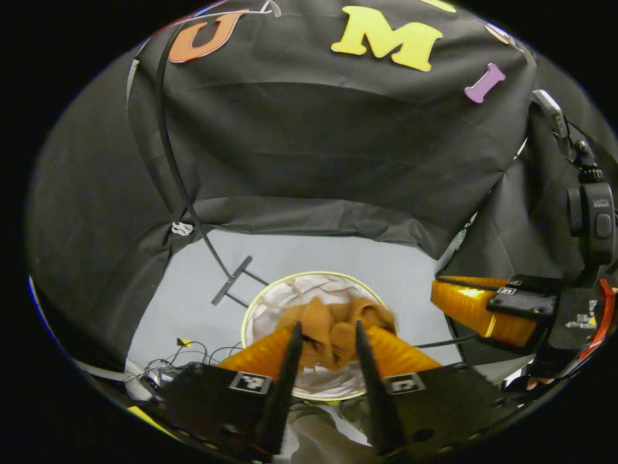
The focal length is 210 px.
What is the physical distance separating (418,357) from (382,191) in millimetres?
777

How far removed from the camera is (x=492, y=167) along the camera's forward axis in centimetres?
55.4

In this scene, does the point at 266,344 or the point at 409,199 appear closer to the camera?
the point at 266,344

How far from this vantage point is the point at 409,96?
43.7 centimetres

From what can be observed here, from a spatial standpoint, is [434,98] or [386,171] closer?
[434,98]

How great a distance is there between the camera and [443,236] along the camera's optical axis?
3.036 ft

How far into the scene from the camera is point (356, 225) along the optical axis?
100.5 cm

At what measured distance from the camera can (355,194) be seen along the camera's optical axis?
31.81 inches

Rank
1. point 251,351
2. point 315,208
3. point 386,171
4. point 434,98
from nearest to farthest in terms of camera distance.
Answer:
1. point 251,351
2. point 434,98
3. point 386,171
4. point 315,208

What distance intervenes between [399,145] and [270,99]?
452 millimetres

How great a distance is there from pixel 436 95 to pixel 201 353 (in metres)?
1.316

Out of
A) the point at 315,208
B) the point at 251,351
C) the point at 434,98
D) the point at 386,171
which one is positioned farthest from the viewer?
the point at 315,208

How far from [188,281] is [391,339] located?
3.029 ft

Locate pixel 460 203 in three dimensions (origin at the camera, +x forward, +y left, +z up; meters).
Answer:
(0.726, -0.664, 0.149)

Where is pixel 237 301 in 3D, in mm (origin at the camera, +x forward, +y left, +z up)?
(771, 300, -321)

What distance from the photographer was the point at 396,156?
0.631m

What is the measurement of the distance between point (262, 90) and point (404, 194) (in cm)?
69.1

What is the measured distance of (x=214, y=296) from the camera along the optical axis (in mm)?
770

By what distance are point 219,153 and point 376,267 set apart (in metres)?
0.930

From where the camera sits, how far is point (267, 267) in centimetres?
92.3

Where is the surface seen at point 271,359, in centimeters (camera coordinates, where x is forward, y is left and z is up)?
(9.7, 2.5, -8.3)

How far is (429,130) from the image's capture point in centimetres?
52.1

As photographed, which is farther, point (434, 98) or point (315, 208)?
point (315, 208)
